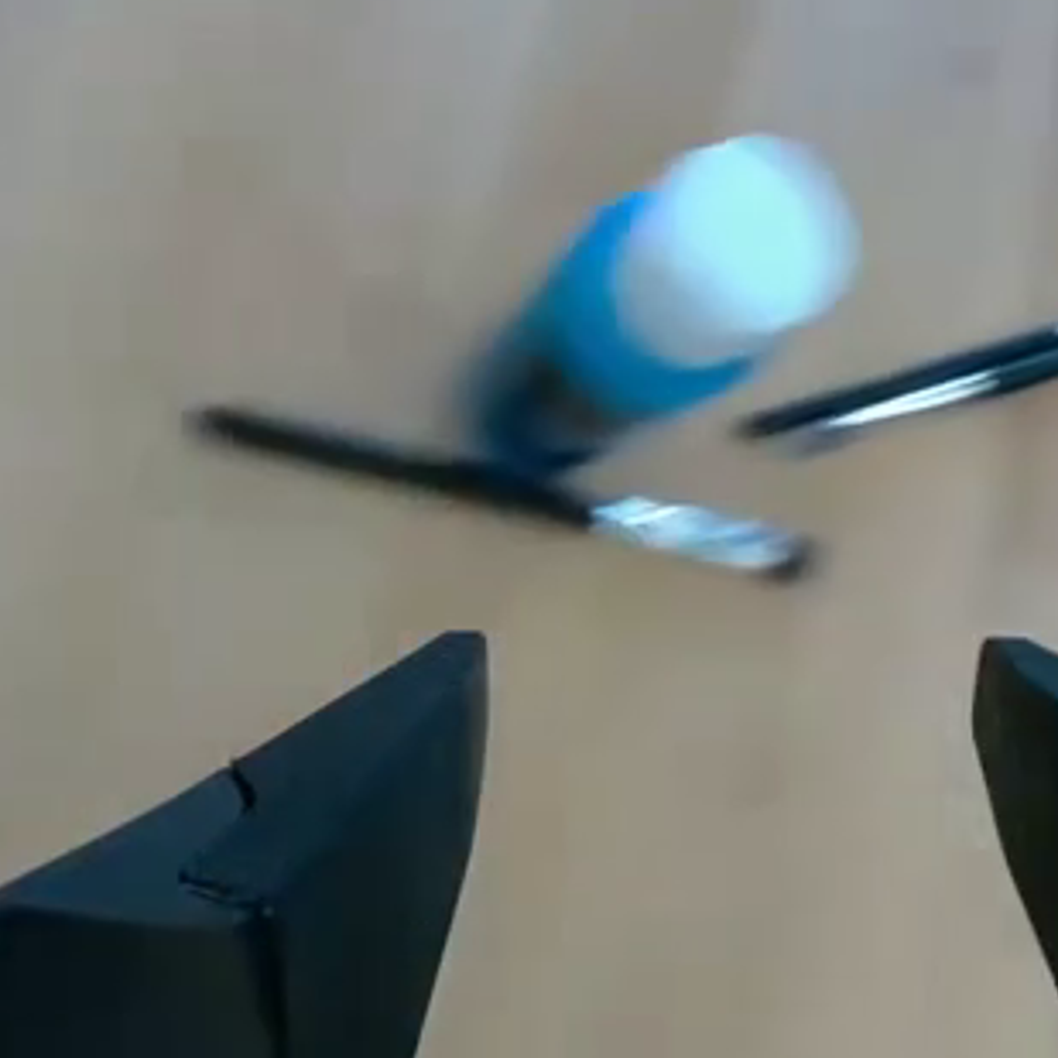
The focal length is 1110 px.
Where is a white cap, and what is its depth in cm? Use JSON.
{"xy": [741, 241], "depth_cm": 14.8}
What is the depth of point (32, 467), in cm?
20.1
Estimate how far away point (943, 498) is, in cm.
27.7
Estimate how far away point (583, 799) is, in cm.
23.0
